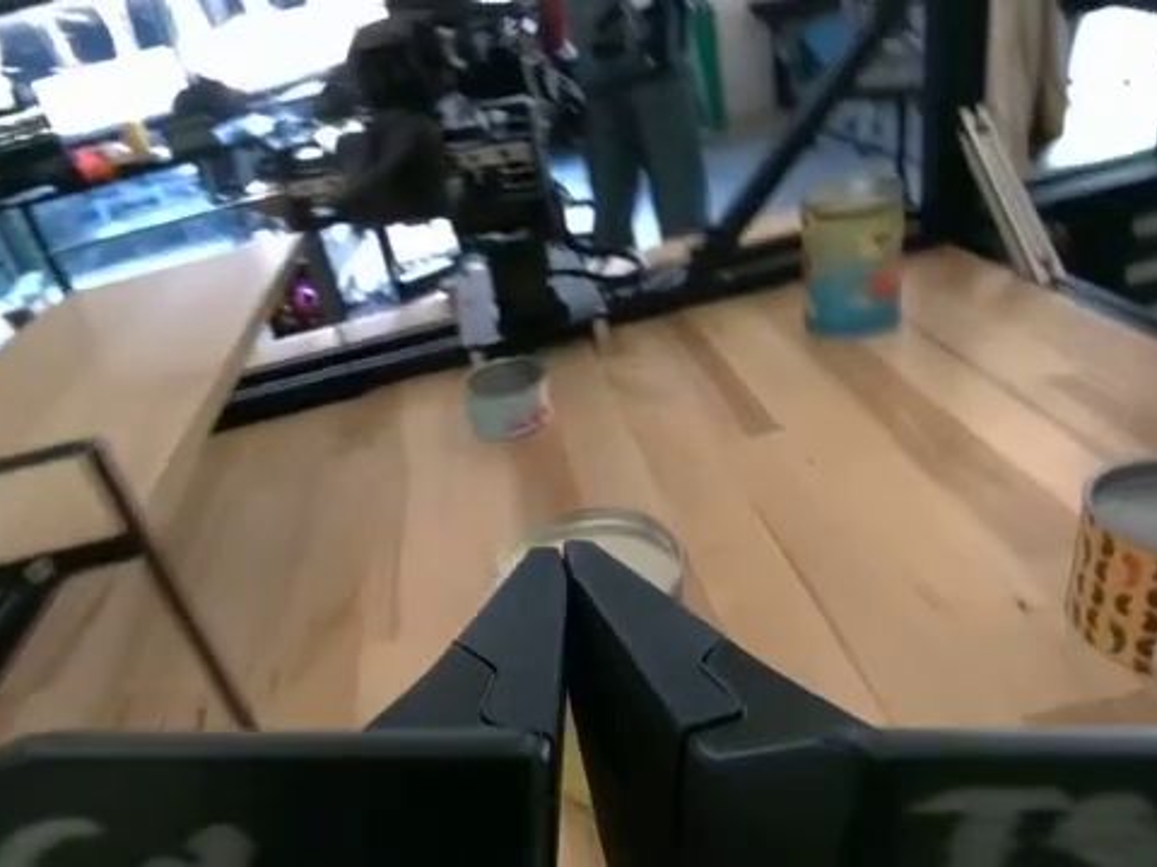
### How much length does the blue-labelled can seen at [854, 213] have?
0.105 m

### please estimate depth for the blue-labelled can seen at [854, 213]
0.513 m

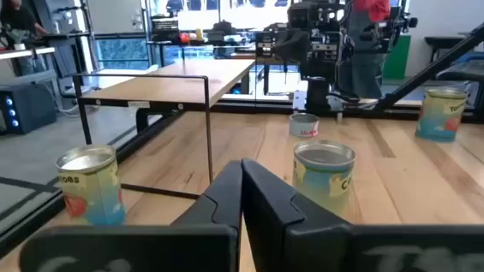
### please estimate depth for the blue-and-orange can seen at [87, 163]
0.330 m

